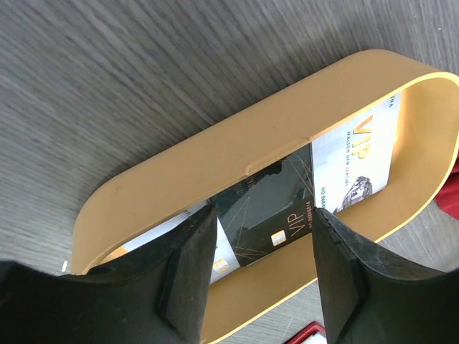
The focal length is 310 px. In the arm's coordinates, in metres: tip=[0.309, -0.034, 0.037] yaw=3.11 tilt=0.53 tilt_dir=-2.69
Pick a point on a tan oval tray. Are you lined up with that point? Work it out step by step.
Tan oval tray: at (182, 175)
Going straight down, the gripper lands at: (253, 198)
Error right in the image ≈ -0.034 m
Error up in the image ≈ 0.034 m
Image right, in the arm's axes = (cos(yaw), sin(yaw)) = (cos(3.11), sin(3.11)) = (-1.000, 0.032)
Image up, in the arm's axes = (-sin(yaw), cos(yaw)) = (-0.032, -1.000)
Move = error right · image right + error up · image up = -0.034 · (-1.000, 0.032) + 0.034 · (-0.032, -1.000) = (0.033, -0.035) m
Goal = tip + move = (0.309, -0.034) + (0.033, -0.035) = (0.342, -0.069) m
Distance to move = √(0.033² + (-0.035)²) = 0.048 m
Lined up (within 0.02 m)? 0.048 ≥ 0.02, so no
